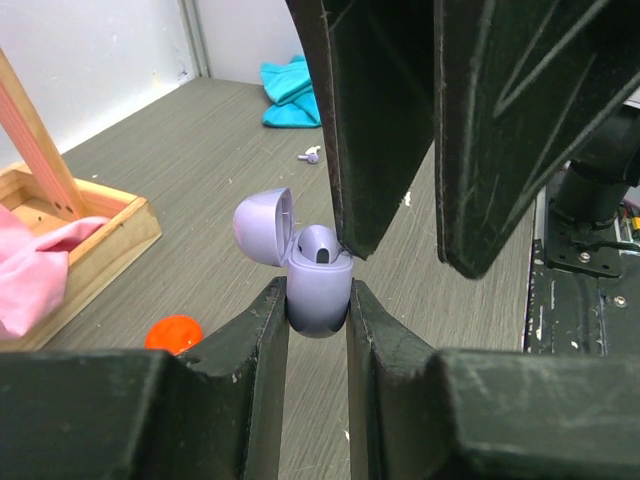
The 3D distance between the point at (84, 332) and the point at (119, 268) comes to 7.8 cm.
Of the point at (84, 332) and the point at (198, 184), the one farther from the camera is the point at (198, 184).
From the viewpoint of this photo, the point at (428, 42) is 13.3 cm away.
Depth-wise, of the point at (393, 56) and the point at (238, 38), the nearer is the point at (393, 56).
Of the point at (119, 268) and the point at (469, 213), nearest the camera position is the point at (469, 213).
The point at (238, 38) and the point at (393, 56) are 82.5 cm apart.
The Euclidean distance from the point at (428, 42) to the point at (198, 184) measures 46.5 cm.
